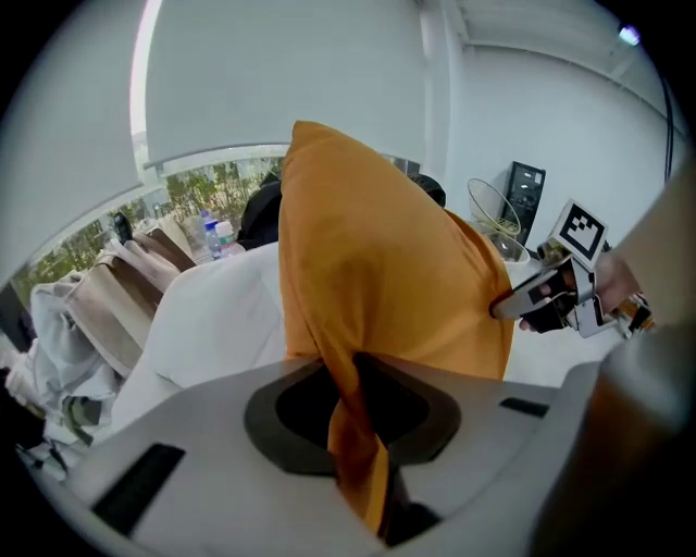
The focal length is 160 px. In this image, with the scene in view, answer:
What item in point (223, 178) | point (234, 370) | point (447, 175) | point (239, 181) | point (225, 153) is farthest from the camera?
point (447, 175)

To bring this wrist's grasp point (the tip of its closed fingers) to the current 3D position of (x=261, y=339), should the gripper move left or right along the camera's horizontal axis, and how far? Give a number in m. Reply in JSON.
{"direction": "left", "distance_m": 0.155}

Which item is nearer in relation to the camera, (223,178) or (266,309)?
(266,309)

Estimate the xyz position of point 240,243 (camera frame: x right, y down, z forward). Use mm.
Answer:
(-302, -94, 421)

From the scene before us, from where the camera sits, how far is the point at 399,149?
89.2cm

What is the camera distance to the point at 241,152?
418mm

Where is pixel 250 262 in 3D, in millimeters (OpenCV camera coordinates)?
(-174, -24, 275)

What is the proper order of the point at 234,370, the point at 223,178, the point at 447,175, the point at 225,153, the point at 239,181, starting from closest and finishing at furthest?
the point at 234,370 → the point at 225,153 → the point at 223,178 → the point at 239,181 → the point at 447,175

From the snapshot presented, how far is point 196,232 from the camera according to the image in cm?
59.6

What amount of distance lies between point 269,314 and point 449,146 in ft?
5.687

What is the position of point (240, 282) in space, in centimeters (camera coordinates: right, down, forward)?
(-18.0, 1.1, 25.4)

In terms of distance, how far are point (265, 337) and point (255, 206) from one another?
1.021 ft

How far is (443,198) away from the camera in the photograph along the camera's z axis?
112.7cm

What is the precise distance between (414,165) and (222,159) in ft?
4.904

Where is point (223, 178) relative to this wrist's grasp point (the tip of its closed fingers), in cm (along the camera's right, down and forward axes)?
(-50.8, -45.0, 40.8)

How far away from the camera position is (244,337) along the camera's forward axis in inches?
9.39

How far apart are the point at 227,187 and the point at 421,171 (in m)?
1.512

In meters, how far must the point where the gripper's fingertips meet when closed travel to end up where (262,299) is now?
0.225

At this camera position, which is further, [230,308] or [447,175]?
[447,175]

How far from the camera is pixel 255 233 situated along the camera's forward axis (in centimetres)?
41.1

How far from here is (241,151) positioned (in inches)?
16.27

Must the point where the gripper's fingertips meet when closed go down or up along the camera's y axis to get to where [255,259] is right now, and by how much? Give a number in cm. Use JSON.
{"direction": "up", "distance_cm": 8.4}

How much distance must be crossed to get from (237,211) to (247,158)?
351 millimetres

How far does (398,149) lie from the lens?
0.886 meters

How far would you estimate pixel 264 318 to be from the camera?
0.881ft

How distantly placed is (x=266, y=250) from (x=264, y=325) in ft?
0.471
